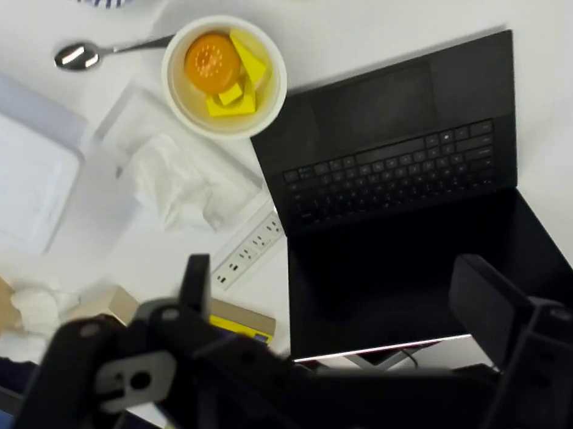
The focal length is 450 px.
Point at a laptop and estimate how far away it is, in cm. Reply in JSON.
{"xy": [384, 148], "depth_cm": 61.8}
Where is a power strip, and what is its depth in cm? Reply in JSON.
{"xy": [265, 235], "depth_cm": 73.3}
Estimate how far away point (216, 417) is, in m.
0.100
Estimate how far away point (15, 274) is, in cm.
84.6
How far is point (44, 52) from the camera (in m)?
0.598
